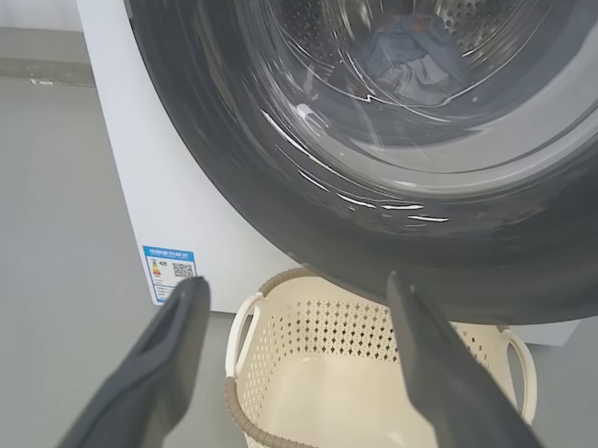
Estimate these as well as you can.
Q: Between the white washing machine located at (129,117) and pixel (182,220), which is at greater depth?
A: pixel (182,220)
